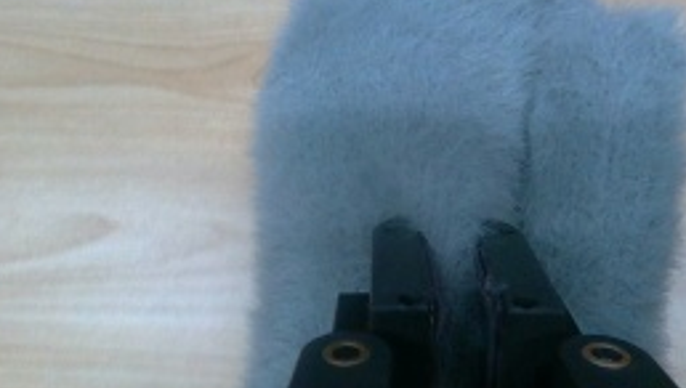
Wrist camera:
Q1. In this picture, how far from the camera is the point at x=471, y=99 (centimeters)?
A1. 11.0 centimeters

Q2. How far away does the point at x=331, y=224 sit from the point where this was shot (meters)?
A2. 0.111 meters

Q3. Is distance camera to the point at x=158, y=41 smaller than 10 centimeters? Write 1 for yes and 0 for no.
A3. 0

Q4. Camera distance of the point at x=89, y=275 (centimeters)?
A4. 16.4 centimeters

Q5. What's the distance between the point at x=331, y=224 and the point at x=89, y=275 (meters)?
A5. 0.087 meters

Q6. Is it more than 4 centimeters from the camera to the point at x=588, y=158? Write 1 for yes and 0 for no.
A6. 1

